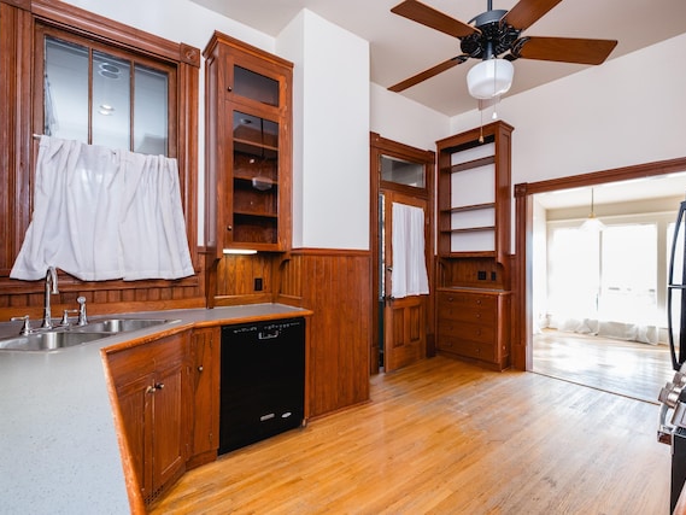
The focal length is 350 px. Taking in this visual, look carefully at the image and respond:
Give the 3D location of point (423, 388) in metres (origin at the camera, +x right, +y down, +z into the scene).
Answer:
(0.79, 1.28, 3.43)

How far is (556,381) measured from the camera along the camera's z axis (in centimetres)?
361

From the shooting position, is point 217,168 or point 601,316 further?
point 601,316

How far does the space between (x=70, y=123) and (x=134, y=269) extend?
1.02 m

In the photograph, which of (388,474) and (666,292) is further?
(666,292)

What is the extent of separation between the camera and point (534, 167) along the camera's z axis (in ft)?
12.9

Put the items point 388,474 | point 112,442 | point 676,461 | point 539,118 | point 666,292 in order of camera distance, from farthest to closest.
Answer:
point 666,292 > point 539,118 > point 388,474 > point 676,461 > point 112,442

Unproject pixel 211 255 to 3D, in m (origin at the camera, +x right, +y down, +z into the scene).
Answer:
(-0.99, -0.02, 2.73)

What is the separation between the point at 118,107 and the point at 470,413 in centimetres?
354

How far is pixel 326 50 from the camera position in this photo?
294cm

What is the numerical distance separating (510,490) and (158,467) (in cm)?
188

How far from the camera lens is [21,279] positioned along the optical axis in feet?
7.10

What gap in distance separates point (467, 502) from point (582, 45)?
8.61 feet

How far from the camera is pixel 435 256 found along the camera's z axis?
460 cm

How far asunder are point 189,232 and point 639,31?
410 cm

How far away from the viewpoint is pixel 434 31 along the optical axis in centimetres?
302

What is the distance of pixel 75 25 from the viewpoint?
2370 mm

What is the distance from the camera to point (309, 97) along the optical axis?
9.27 feet

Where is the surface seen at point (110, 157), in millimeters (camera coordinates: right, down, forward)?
(-1554, -671, 2445)

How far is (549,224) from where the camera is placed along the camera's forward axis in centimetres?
672

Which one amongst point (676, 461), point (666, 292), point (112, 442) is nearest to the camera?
point (112, 442)

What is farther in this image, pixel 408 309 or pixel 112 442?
pixel 408 309

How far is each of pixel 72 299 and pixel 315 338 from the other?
63.7 inches
